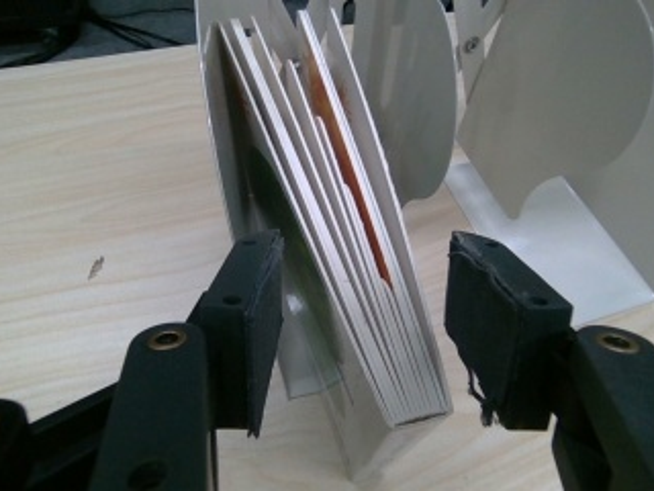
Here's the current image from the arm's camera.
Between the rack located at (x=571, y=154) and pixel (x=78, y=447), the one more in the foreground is pixel (x=78, y=447).
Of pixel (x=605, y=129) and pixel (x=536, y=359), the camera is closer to pixel (x=536, y=359).
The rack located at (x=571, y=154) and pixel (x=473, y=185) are 10 cm apart.
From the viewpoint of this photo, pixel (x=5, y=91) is 35 cm away.
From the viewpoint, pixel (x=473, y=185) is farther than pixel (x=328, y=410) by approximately 9 cm.
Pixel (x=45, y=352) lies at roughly 23 cm from the camera.
